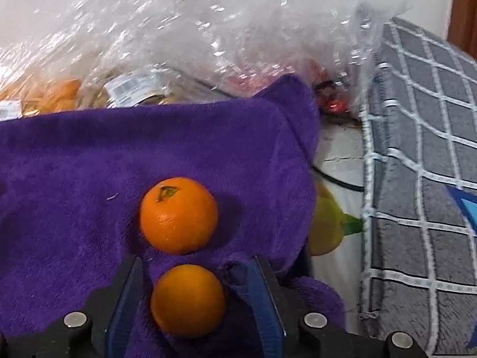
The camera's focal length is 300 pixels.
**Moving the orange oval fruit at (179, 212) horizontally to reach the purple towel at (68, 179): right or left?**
Left.

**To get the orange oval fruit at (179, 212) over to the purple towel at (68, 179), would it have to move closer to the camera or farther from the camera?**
Farther.

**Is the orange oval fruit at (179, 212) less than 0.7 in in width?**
Nope.

